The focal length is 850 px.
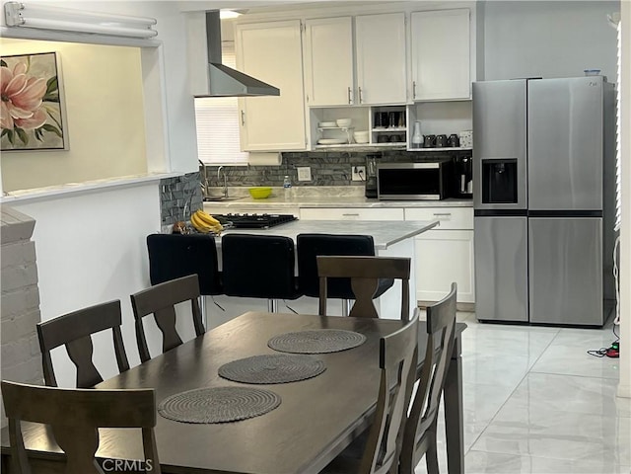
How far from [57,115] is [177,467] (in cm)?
430

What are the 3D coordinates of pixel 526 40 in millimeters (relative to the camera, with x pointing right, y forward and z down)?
(1739, 7012, -1609)

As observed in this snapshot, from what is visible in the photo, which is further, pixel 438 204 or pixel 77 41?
pixel 438 204

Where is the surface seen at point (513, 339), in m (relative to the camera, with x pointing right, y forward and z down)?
(1.42, 6.12, 0.73)

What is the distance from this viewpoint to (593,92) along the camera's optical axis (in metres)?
6.04

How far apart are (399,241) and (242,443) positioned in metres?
2.99

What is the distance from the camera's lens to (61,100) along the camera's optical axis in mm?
5848

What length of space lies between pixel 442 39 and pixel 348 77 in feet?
2.73

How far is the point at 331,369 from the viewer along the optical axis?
2.84 meters

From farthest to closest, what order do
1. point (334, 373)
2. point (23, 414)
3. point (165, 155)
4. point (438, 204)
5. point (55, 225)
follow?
1. point (438, 204)
2. point (165, 155)
3. point (55, 225)
4. point (334, 373)
5. point (23, 414)

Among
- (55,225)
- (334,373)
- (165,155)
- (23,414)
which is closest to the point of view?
(23,414)

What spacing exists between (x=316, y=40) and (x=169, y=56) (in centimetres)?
208

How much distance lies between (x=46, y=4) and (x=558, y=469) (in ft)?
10.9

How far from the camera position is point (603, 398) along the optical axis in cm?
475

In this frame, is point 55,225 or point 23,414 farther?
point 55,225

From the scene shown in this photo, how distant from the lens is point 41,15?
4203 millimetres

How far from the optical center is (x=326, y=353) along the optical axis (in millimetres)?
3037

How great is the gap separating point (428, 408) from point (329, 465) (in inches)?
17.9

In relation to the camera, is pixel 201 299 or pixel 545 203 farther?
pixel 545 203

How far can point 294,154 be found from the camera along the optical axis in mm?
7801

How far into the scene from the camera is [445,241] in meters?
6.81

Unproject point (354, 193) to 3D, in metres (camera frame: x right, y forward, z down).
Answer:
(0.35, 7.61, -0.39)

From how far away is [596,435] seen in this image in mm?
4195
